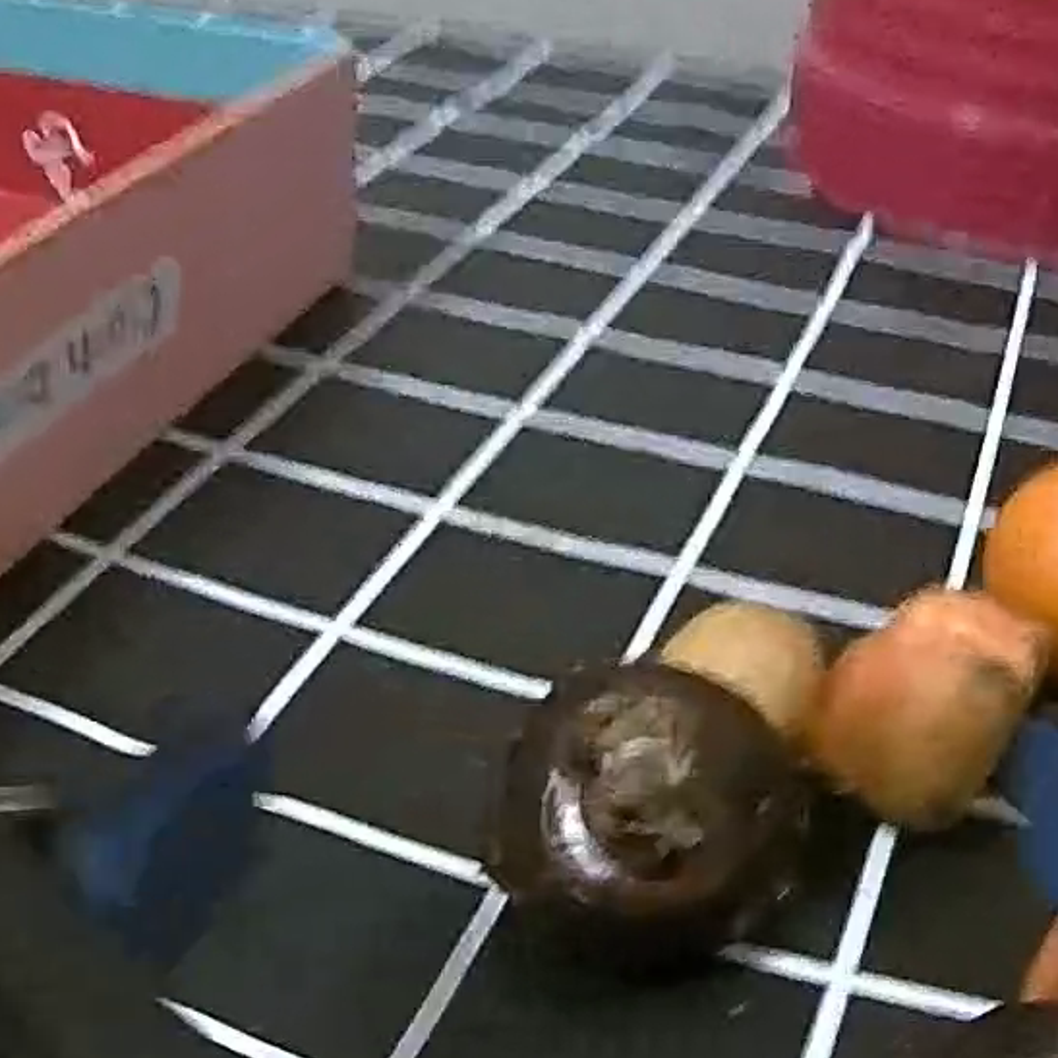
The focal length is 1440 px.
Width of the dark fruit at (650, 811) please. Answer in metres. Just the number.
0.04

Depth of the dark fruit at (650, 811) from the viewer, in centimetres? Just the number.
17

